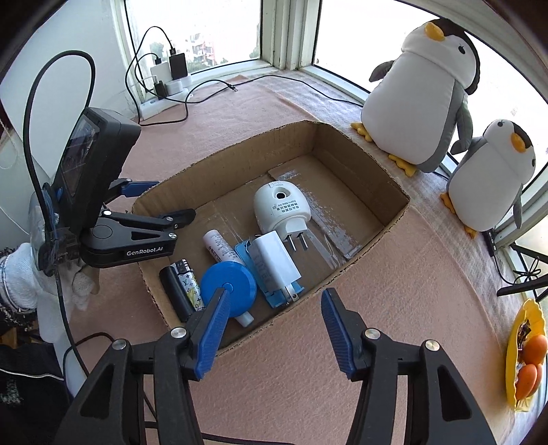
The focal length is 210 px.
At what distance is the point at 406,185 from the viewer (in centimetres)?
29.2

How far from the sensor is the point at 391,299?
8.25 inches

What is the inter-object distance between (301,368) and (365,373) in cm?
14.0

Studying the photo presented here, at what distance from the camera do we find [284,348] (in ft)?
0.611

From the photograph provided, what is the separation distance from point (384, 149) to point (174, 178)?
0.336 metres

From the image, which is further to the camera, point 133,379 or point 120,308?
point 120,308

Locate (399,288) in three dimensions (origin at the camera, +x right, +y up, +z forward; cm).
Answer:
(14.7, -5.9, 21.5)

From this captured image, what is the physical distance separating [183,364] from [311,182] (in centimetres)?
25.2

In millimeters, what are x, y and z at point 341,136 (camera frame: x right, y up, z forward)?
(84, 128, 235)

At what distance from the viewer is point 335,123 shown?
35.5 centimetres

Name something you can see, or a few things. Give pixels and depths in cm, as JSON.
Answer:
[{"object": "cardboard box", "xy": [346, 140], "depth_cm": 23.3}]

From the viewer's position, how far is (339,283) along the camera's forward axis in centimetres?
21.7

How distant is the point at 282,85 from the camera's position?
0.429 meters

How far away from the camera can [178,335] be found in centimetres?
7.2

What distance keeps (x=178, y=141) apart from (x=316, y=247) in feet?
0.957

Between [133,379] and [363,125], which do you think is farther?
[363,125]

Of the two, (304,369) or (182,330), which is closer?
(182,330)

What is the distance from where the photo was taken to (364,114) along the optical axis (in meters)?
0.317
